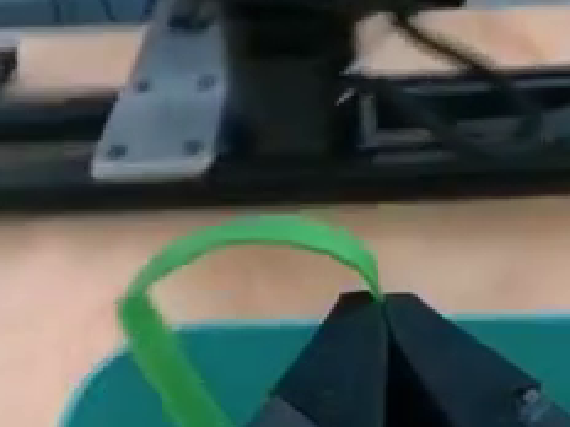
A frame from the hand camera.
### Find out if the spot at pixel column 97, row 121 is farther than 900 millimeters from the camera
No.

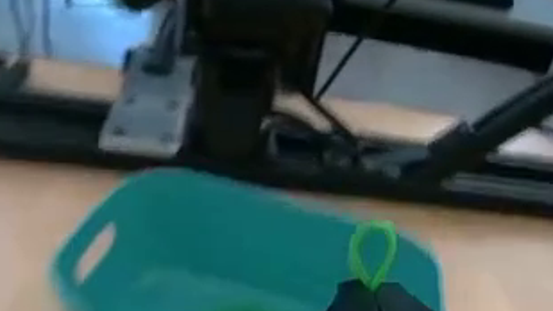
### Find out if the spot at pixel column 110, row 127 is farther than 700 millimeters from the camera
No.

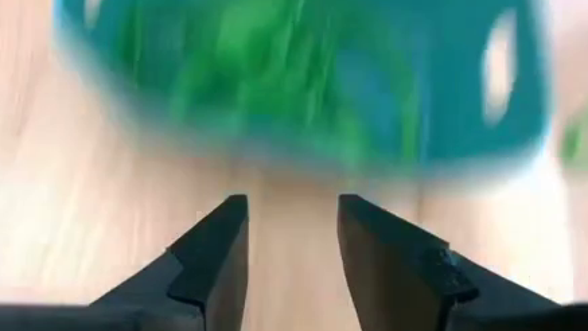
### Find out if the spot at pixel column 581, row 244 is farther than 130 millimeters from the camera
Yes.

